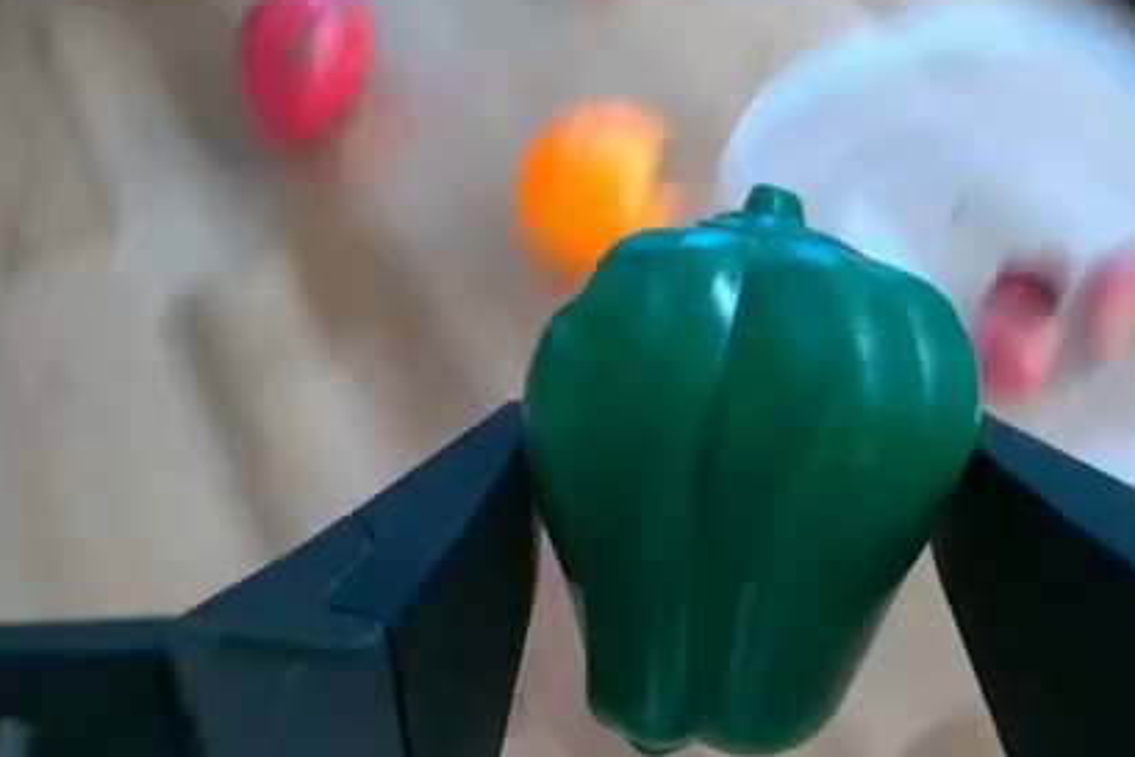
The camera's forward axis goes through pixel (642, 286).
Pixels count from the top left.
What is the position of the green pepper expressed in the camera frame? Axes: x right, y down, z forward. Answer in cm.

0.8, 0.8, 7.9

